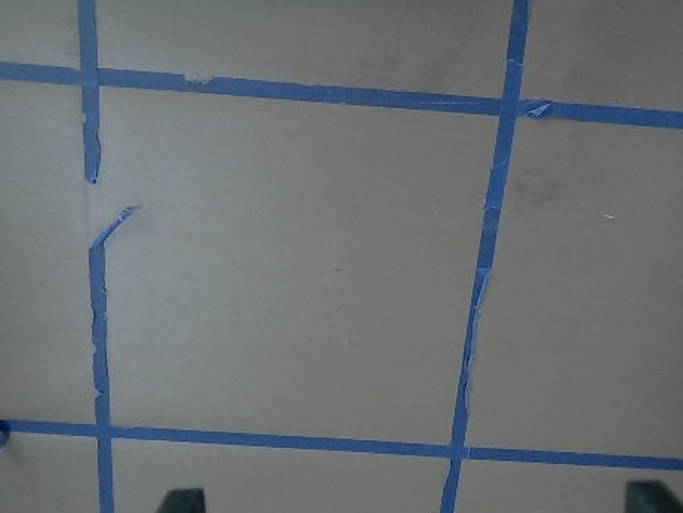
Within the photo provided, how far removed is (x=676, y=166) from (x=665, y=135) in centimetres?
2.1

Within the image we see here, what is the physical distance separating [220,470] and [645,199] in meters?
0.33

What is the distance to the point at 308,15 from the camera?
1.257 ft

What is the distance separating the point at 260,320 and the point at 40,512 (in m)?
0.22

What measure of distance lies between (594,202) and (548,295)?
6.6cm

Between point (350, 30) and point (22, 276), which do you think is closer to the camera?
point (350, 30)

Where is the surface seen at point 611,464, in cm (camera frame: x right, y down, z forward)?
(19.0, 14.7, 48.0)

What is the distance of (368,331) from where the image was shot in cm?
44.7

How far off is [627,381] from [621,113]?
7.11 inches

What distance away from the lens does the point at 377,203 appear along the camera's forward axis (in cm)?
41.9

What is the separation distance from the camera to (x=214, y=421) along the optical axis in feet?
1.54

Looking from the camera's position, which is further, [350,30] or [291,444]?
[291,444]

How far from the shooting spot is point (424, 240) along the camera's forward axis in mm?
426

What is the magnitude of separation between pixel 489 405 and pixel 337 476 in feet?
0.39

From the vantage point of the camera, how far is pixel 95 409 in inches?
18.37

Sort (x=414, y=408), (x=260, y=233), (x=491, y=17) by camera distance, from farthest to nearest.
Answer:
(x=414, y=408)
(x=260, y=233)
(x=491, y=17)

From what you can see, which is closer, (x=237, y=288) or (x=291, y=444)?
(x=237, y=288)

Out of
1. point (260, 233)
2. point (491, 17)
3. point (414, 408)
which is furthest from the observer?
point (414, 408)

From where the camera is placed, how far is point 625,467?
481 mm

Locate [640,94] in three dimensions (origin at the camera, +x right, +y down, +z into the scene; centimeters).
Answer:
(17.4, -9.5, 39.6)

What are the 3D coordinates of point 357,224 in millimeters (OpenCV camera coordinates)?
(10, -20, 423)

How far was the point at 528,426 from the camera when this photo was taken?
470 millimetres

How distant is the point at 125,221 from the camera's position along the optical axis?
1.388 feet
